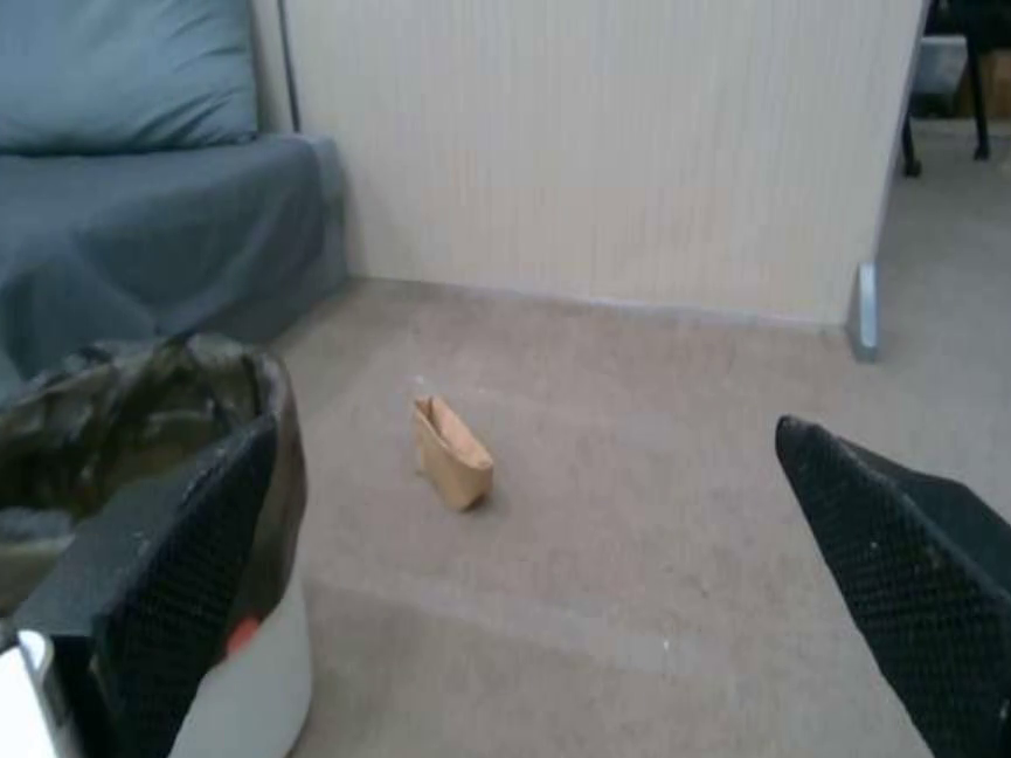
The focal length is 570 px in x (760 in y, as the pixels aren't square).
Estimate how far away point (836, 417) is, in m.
1.012
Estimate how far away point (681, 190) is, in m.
1.308
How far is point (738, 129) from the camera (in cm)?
122.5
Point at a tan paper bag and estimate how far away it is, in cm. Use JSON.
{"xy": [455, 460], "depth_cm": 84.4}
